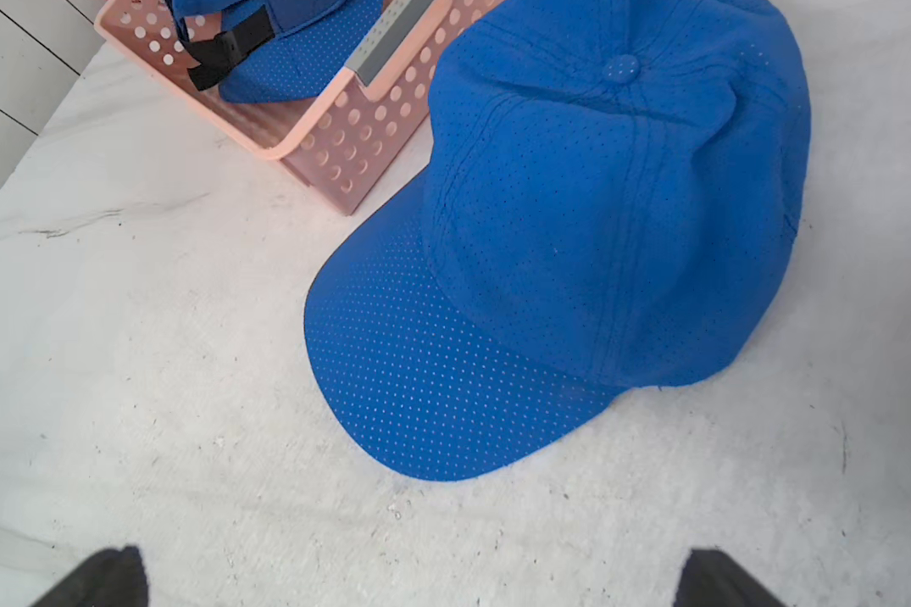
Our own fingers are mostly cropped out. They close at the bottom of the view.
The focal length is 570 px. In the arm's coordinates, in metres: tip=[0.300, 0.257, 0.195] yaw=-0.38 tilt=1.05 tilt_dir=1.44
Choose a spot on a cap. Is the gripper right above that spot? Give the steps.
Cap: pixel (584, 204)
Spot straight below the gripper: (582, 604)
Gap right in the image ≈ 0.032 m
Gap up in the image ≈ 0.123 m
Image right, in the arm's axes = (cos(yaw), sin(yaw)) = (cos(-0.38), sin(-0.38)) = (0.929, -0.371)
Image up, in the arm's axes = (-sin(yaw), cos(yaw)) = (0.371, 0.929)
Move = gap right * image right + gap up * image up = 0.032 * (0.929, -0.371) + 0.123 * (0.371, 0.929) = (0.075, 0.102) m
Goal = tip + move = (0.300, 0.257) + (0.075, 0.102) = (0.375, 0.359) m
Distance to move = sqrt(0.075^2 + 0.102^2) = 0.127 m
Lined up (within 0.02 m)? 0.127 >= 0.02, so no
